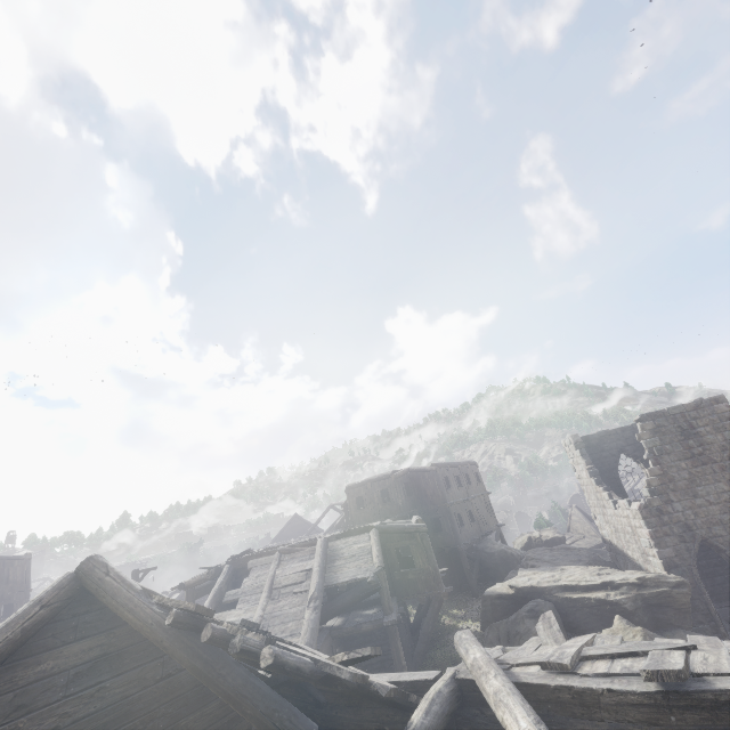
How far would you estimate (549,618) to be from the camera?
8445 mm

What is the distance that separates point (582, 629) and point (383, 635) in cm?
832

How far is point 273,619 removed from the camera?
43.0 feet

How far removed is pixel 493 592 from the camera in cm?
1758

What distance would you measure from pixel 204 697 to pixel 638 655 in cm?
786

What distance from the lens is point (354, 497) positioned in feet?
92.2

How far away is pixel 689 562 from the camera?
629 inches

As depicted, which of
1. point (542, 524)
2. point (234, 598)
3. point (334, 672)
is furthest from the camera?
point (542, 524)

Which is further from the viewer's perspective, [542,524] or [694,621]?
[542,524]

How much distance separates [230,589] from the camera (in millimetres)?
16500

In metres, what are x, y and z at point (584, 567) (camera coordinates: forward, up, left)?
(17.72, -9.83, -10.66)

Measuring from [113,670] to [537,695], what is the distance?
22.8 feet

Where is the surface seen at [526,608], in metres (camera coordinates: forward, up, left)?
(15.40, -10.27, -6.81)

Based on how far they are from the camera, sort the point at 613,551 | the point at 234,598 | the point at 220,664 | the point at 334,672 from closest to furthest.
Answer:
the point at 334,672
the point at 220,664
the point at 234,598
the point at 613,551

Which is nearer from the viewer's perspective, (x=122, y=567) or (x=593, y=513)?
(x=593, y=513)

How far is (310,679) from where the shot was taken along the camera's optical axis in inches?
191

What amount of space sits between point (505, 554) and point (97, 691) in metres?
24.6

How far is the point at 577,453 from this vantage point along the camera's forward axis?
71.9ft

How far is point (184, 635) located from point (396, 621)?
9879 millimetres

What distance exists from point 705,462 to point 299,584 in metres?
19.2

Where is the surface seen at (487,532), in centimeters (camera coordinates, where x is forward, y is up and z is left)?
(2897, -1326, -973)

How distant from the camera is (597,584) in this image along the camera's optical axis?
15633 mm

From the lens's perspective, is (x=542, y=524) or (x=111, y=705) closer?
(x=111, y=705)
